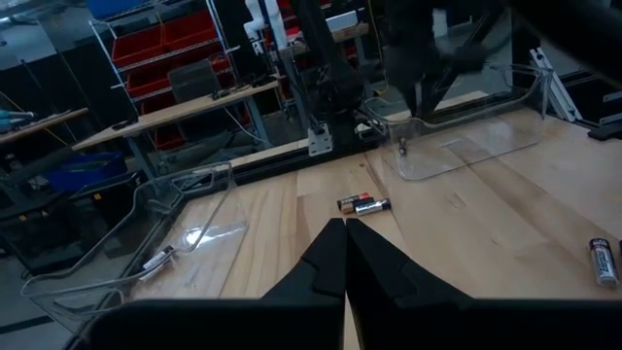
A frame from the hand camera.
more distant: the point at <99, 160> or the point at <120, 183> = The point at <99, 160>
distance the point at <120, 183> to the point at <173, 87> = 1.5 m
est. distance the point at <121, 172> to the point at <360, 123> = 3.1 m
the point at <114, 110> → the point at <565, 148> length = 4.1 m
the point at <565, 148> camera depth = 0.5 m
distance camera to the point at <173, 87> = 3.3 m
